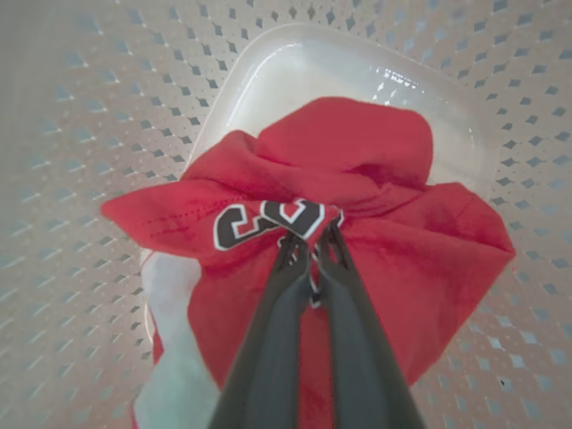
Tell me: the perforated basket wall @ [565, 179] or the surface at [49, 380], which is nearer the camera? Between the perforated basket wall @ [565, 179] and the surface at [49, 380], the one that comes first in depth is the perforated basket wall @ [565, 179].
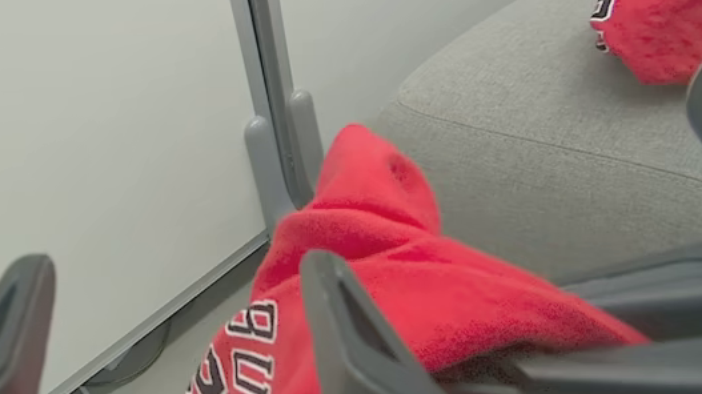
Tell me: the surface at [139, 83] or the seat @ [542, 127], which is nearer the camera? Between the surface at [139, 83] and the seat @ [542, 127], the one that comes first in depth is the seat @ [542, 127].
